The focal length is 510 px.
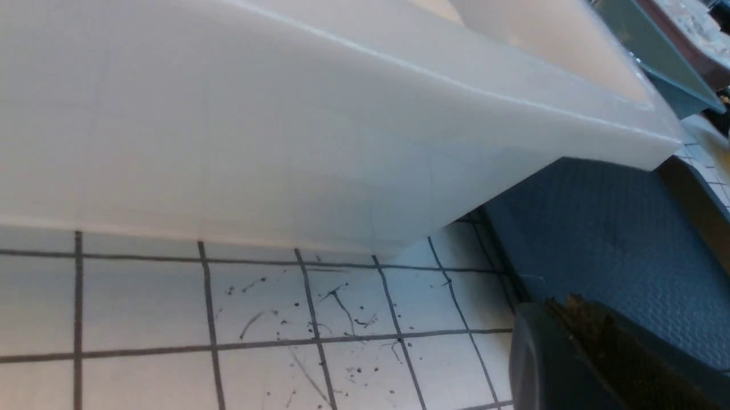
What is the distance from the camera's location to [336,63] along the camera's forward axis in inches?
4.96

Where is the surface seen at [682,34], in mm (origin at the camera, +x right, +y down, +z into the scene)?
(538, -302, 880)

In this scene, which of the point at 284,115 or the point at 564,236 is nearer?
the point at 284,115

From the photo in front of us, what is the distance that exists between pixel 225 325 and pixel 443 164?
11.3 cm

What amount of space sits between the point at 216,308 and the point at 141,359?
0.037m

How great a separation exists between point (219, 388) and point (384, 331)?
9.0 centimetres

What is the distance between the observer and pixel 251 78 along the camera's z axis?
0.132 metres

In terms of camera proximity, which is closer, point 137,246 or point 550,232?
point 137,246

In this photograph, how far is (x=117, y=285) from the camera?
0.669ft

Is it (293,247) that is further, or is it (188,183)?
(293,247)

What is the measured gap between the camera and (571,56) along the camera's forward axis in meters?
0.243

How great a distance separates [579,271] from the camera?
40.2cm

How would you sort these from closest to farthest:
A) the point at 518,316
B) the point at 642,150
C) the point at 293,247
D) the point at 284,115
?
1. the point at 518,316
2. the point at 284,115
3. the point at 642,150
4. the point at 293,247

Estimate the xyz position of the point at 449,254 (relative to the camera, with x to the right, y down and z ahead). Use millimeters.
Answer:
(52, 27, 327)

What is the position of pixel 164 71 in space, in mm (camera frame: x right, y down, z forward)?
(-49, -34, 127)

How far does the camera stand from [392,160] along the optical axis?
19.3cm

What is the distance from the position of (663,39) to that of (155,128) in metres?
0.764

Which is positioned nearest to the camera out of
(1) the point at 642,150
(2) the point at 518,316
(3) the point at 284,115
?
(2) the point at 518,316

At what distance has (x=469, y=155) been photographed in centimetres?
19.9

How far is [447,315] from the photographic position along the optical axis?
29.3 centimetres

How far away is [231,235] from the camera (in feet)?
0.788

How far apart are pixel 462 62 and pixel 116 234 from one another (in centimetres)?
15.9

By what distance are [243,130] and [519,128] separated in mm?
84
